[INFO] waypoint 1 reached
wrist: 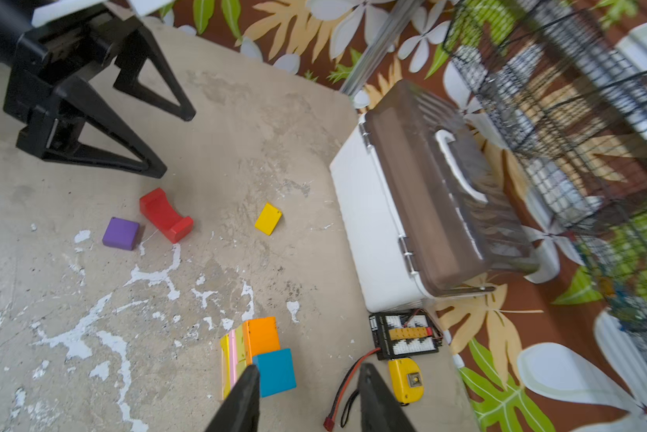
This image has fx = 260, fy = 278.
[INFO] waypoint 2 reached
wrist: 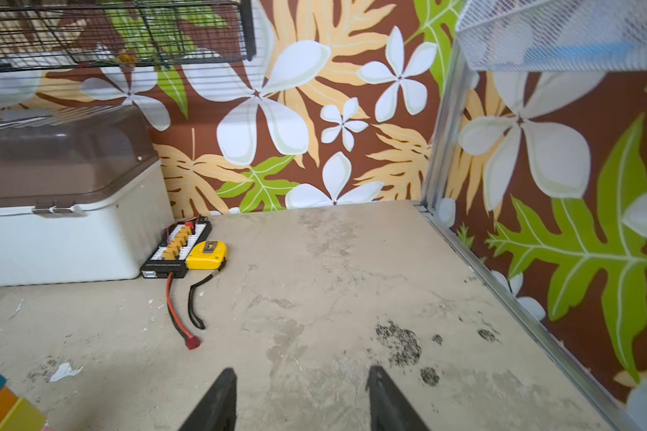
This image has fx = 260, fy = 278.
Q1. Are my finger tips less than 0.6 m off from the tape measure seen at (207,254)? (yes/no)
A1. Yes

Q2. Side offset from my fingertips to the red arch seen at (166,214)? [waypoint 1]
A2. Seen from the wrist camera, the red arch seen at (166,214) is offset from the fingertips by 0.187 m to the left.

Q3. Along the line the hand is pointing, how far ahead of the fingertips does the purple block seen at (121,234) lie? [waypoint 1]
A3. Only counting the approach direction, the purple block seen at (121,234) is forward of the fingertip plane by 0.215 m.

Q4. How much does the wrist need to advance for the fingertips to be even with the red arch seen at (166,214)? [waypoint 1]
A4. Counting only the direction the gripper points, the red arch seen at (166,214) is ahead of the jaw tips by 0.262 m.

